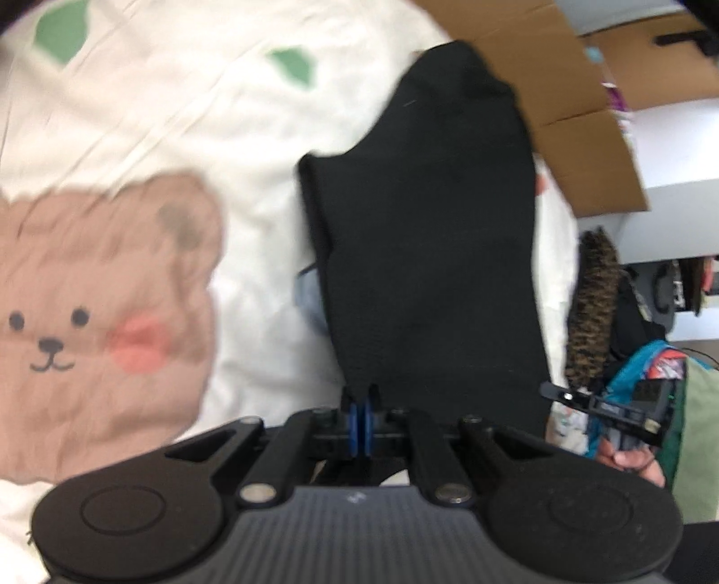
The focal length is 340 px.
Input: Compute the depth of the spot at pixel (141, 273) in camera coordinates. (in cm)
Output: 14.3 centimetres
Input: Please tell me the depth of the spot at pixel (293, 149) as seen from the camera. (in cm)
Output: 20.2 centimetres
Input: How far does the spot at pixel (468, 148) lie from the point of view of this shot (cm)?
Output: 30.8 centimetres
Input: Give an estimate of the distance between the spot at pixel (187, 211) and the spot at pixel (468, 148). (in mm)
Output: 289 millimetres
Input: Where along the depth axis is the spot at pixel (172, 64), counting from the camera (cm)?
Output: 14.3 centimetres
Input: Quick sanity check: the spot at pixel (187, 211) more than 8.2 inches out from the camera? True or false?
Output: False
